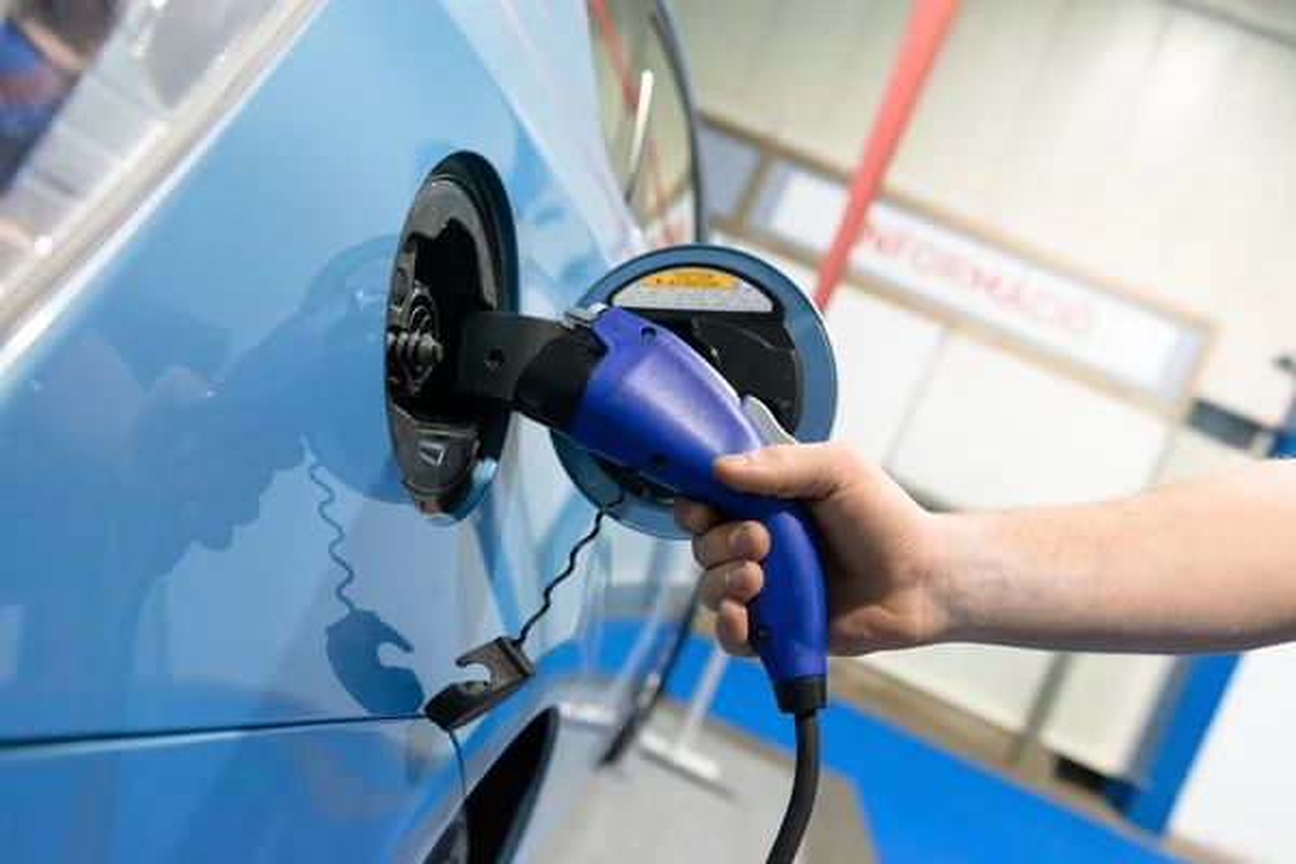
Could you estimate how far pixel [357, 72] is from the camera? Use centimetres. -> Approximately 51.3 centimetres.
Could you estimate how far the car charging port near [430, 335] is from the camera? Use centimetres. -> Approximately 62.8 centimetres.
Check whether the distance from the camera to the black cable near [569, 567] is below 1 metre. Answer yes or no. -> Yes.
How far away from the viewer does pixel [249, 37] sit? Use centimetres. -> Approximately 46.7 centimetres.
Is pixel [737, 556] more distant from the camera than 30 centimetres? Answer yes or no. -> Yes.
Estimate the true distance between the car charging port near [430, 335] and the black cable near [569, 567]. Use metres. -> Approximately 0.148 metres.
